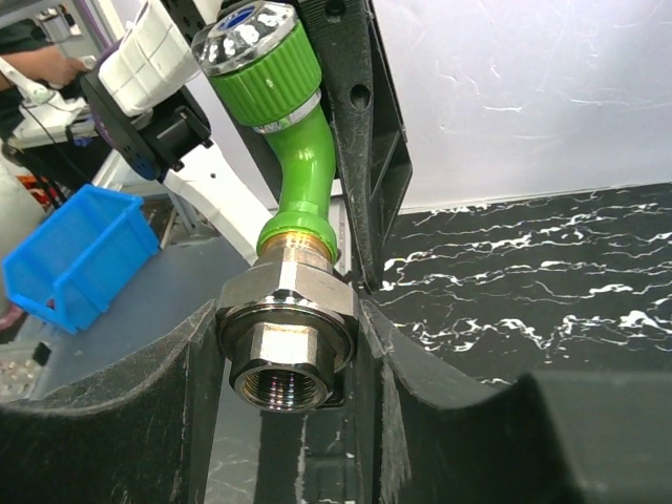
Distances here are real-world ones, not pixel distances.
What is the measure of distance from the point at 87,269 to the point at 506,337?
637 mm

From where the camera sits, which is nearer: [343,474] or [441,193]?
[343,474]

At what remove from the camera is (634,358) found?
0.560 metres

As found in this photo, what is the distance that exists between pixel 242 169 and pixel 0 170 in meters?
1.663

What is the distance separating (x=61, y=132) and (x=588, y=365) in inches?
51.23

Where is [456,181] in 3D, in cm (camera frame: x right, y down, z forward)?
(20.7, -12.3, 80.1)

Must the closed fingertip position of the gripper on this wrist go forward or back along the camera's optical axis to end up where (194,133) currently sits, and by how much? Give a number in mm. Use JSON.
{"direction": "forward", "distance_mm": 353}

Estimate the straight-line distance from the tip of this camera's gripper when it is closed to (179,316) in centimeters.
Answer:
63.1

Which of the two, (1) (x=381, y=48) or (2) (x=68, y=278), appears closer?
(1) (x=381, y=48)

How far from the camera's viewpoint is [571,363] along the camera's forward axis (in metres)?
0.567

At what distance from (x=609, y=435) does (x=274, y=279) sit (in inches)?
3.80

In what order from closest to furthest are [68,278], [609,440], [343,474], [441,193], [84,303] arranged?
[609,440] < [343,474] < [68,278] < [84,303] < [441,193]

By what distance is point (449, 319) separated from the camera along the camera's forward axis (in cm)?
64.0

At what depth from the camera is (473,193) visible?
2.629 feet

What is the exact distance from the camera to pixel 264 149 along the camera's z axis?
0.193 metres

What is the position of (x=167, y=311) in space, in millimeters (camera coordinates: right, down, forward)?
(-280, 98, 740)

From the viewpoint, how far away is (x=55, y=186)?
1.534 m

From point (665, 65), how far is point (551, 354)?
45.0cm

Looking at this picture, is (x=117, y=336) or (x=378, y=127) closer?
(x=378, y=127)

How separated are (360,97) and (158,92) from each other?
11.67 inches

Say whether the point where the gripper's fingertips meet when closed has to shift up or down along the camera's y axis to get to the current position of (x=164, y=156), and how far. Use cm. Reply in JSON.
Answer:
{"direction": "up", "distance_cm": 12.1}

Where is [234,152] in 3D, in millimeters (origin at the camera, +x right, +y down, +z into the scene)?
(-178, -173, 789)

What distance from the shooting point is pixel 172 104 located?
0.492 metres

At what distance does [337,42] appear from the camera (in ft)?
0.574

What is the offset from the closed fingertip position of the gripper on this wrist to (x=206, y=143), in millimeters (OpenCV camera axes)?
(-132, -142, 361)

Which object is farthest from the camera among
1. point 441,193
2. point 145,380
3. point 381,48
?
point 441,193

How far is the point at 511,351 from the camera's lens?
23.29 inches
